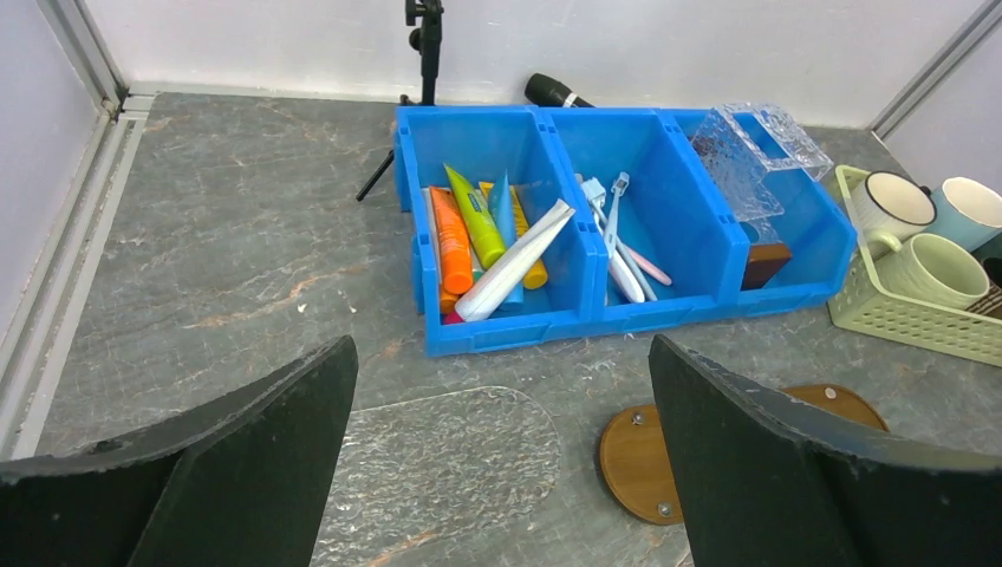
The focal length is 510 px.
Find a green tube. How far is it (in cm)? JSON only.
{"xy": [488, 242], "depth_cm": 49.5}
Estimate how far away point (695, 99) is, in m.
0.802
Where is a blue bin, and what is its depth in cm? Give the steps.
Pixel: (488, 141)
Opposite edges: (481, 108), (520, 345)
Span in pixels = √((520 − 481)² + (345 − 108)²) = 240 px
Physical span ≈ 24.6 cm
Distance from the camera = focal length × physical span / span in pixels = 510 × 24.6 / 240 = 52.3 cm
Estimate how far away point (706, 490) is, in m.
0.108
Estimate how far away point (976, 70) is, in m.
0.768
